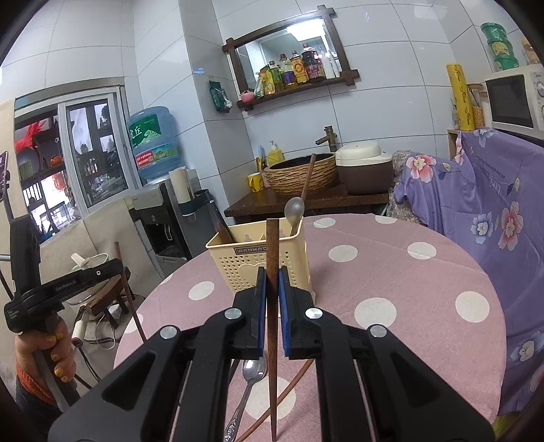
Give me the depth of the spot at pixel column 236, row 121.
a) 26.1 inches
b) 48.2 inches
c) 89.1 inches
b) 48.2 inches

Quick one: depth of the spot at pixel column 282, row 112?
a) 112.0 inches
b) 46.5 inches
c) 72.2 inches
b) 46.5 inches

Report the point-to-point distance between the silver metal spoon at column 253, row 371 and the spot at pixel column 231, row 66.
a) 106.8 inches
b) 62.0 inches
b) 62.0 inches

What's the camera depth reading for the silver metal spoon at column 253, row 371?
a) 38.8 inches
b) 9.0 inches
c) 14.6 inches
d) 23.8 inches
b) 9.0 inches

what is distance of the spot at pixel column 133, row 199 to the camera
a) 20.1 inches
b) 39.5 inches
b) 39.5 inches

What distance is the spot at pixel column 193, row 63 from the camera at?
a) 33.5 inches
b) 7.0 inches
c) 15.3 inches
a) 33.5 inches

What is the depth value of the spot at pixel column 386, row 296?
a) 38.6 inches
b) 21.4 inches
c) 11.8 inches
c) 11.8 inches

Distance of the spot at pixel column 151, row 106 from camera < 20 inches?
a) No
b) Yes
a) No

